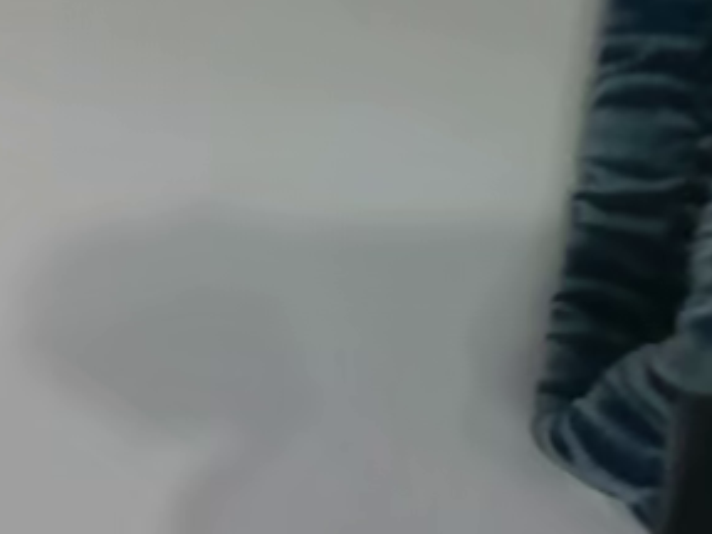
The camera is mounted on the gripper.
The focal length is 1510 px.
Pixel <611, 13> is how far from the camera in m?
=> 0.239 m
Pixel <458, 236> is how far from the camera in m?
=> 0.241 m
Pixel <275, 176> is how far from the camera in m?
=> 0.241 m
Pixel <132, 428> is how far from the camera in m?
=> 0.238 m
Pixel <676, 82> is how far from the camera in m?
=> 0.234 m
